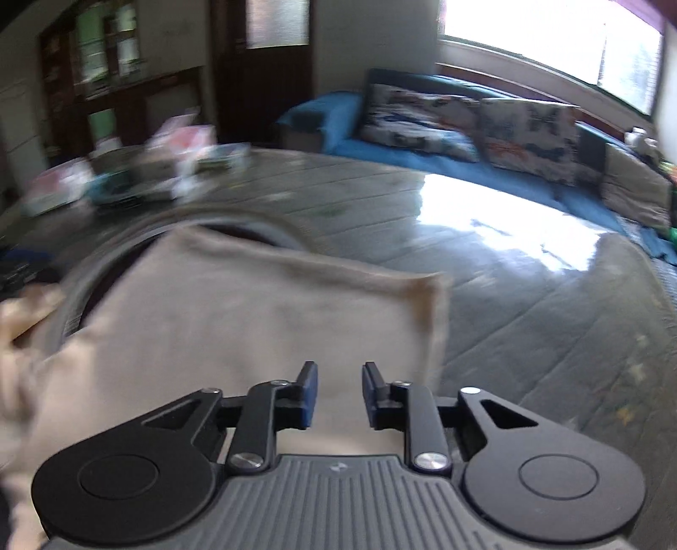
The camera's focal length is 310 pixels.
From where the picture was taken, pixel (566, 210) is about 113 centimetres away.
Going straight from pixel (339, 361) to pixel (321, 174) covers 30 centimetres.
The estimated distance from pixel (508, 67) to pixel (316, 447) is 268 centimetres.
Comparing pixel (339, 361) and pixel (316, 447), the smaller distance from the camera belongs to pixel (316, 447).
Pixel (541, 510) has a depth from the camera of 4 centimetres.
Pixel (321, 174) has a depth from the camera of 41 centimetres.
